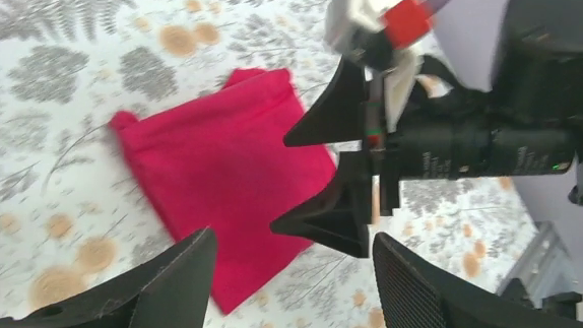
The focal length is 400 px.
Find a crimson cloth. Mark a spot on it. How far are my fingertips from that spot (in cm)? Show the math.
Where the fingertips would meet: pixel (291, 239), depth ≈ 14.9 cm
Crimson cloth: pixel (208, 159), depth ≈ 41.0 cm
Forward = object depth − fingertip depth = 41.0 − 14.9 = 26.1 cm
Right of the fingertips ≈ -8.7 cm
Down from the fingertips ≈ -5.0 cm
Distance = √(forward² + right² + down²) = √(26.1² + (-8.7)² + (-5.0)²) = 28.0 cm
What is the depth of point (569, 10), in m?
0.182
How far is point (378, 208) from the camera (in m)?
0.243
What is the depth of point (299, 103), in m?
0.494
